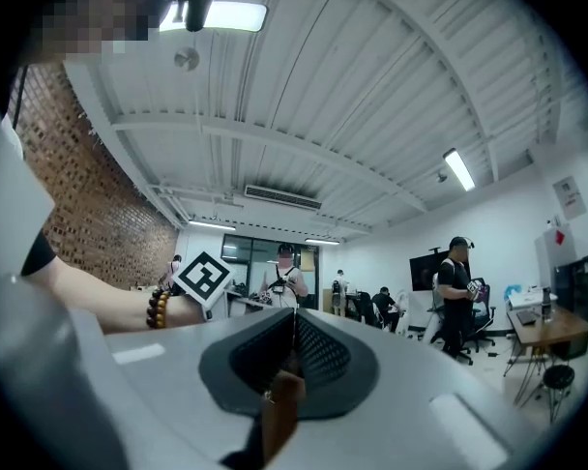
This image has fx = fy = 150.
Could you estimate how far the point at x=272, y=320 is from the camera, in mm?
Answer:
85 millimeters
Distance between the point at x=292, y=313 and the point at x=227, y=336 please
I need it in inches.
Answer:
1.9 inches
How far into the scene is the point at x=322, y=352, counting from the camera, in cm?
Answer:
7.2 centimeters
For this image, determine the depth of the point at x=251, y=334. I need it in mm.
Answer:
68 millimeters
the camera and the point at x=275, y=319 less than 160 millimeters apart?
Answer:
Yes
